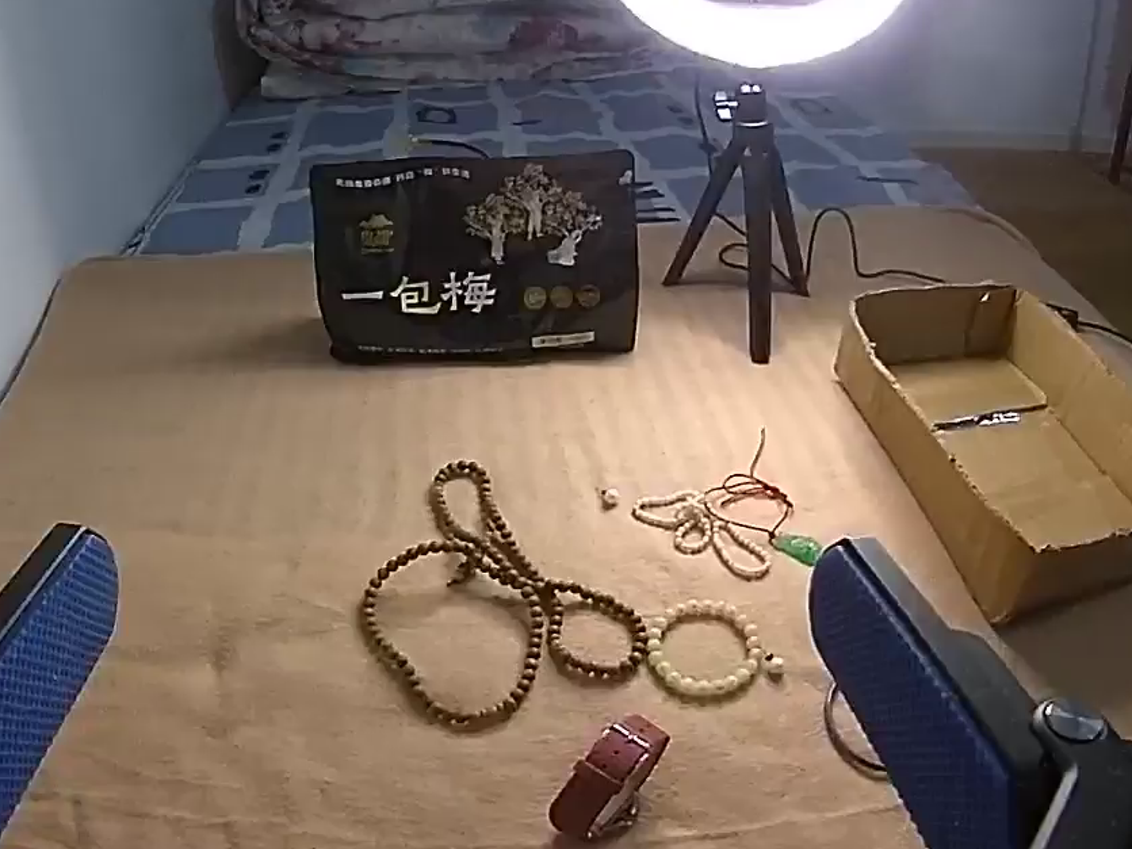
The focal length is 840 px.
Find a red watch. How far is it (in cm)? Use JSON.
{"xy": [615, 768], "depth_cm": 28.2}
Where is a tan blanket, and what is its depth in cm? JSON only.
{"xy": [238, 846], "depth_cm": 30.0}
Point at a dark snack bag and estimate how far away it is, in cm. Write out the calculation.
Location: (509, 260)
Edge pixels: (315, 261), (637, 253)
Span in the image = √((637 − 315)² + (261 − 253)²) = 322 px
True span ≈ 23.5 cm
Depth = focal length × true span ÷ span in the image = 840 × 23.5 ÷ 322 = 61.3 cm
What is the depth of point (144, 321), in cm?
69.4
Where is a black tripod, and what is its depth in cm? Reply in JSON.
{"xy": [742, 114], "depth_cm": 58.7}
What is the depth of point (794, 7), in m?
0.532
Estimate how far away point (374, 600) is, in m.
0.423
